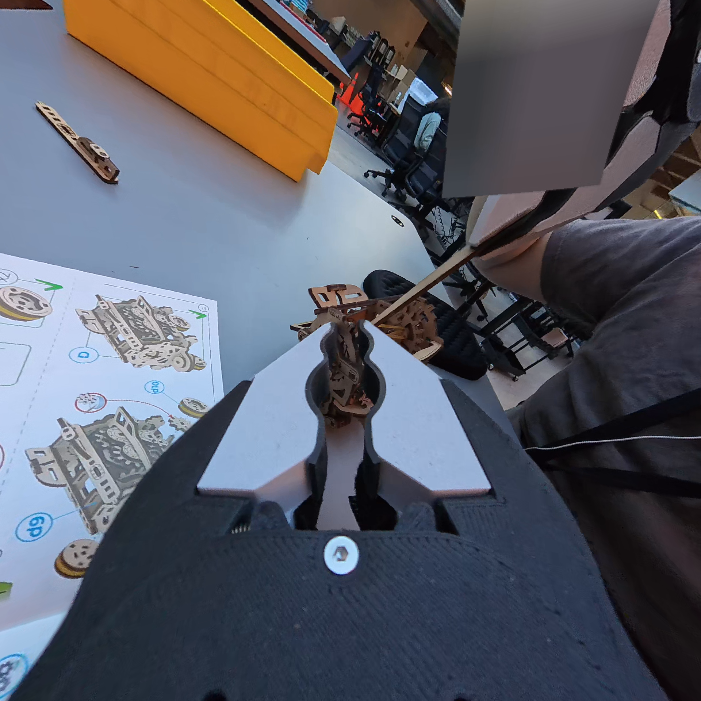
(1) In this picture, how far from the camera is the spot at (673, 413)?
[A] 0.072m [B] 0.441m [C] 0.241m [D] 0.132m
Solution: C
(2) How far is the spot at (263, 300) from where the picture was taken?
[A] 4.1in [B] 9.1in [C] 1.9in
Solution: B
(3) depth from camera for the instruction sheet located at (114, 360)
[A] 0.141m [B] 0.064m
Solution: A
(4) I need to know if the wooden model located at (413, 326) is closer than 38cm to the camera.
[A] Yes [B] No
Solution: A
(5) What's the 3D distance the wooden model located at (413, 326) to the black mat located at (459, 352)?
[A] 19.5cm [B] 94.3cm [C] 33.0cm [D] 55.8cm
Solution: A
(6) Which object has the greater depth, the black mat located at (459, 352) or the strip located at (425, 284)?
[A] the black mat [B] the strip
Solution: A
